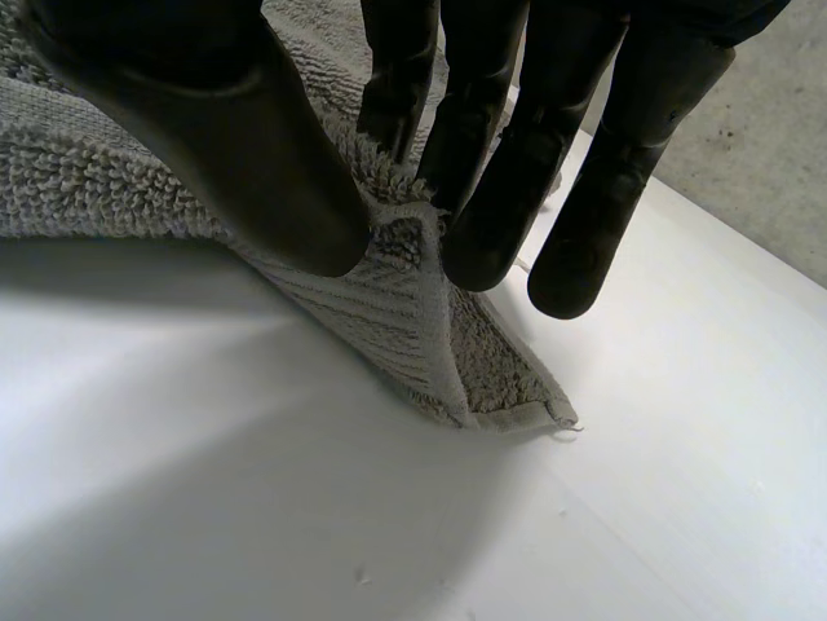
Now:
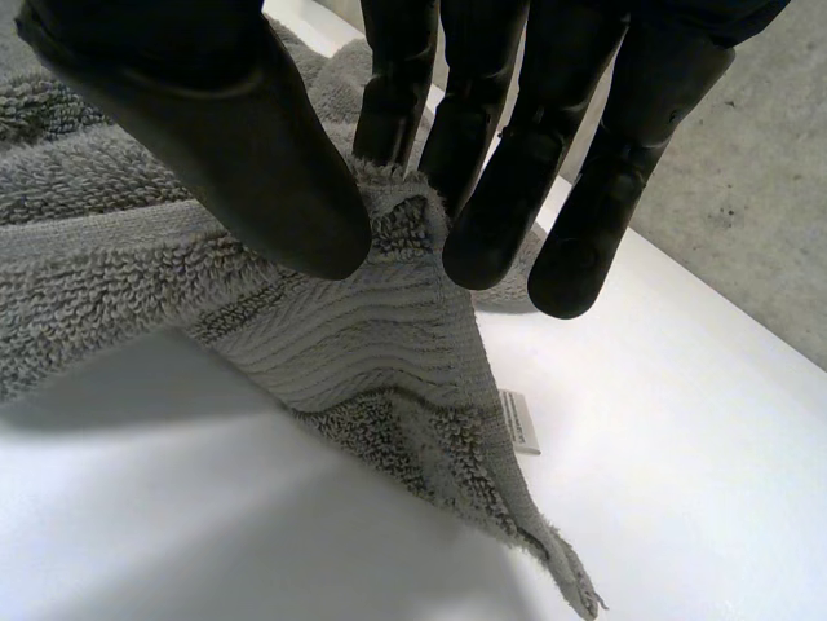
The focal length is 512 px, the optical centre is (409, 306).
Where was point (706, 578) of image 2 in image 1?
[735, 461]
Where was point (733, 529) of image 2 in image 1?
[757, 419]
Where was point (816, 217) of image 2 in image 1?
[818, 132]
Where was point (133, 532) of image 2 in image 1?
[114, 402]
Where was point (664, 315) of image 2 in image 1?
[668, 233]
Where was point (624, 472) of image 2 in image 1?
[644, 365]
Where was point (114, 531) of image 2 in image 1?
[91, 400]
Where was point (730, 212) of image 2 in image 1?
[729, 134]
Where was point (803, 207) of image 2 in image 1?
[805, 122]
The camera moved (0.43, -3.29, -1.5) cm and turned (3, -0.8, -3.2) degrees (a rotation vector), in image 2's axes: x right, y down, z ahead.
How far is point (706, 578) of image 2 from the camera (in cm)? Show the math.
Match in image 1: (735, 461)
Lens distortion: small
Without the rotation = (735, 461) rotated by (-3, 0.8, 3.2) degrees = (741, 511)
Disparity in y = 511 - 578 = -67 px
Pixels from centre = 511 - 306 = 205 px
Depth = (focal length * move down - pixels from centre * move ahead) / disparity = (512 * (-3.29) - 205 * (-1.5)) / (-67) = (-1684.48 - (-307.5)) / (-67) = -1376.98 / (-67) = 20.6 cm
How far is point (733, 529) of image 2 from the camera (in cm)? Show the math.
Match in image 1: (757, 419)
Lens distortion: small
Without the rotation = (757, 419) rotated by (-3, 0.8, 3.2) degrees = (765, 469)
Disparity in y = 469 - 529 = -60 px
Pixels from centre = 469 - 306 = 163 px
Depth = (focal length * move down - pixels from centre * move ahead) / disparity = (512 * (-3.29) - 163 * (-1.5)) / (-60) = (-1684.48 - (-244.5)) / (-60) = -1439.98 / (-60) = 24.0 cm
